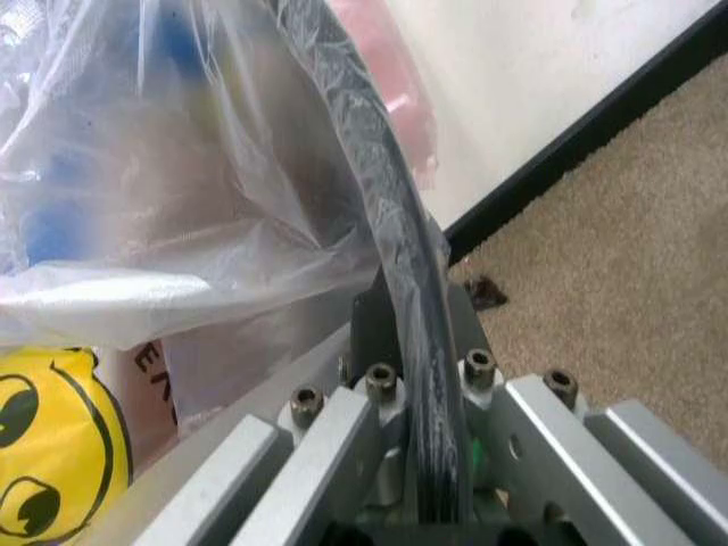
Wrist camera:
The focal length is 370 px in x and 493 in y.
Measured from the camera, the farther of the point at [722, 314] and the point at [411, 411] is the point at [722, 314].
The distance from the camera to the point at [163, 422] is 0.164 metres.
Going straight from the point at [411, 411] to the point at [117, 424] covers 0.132 metres.
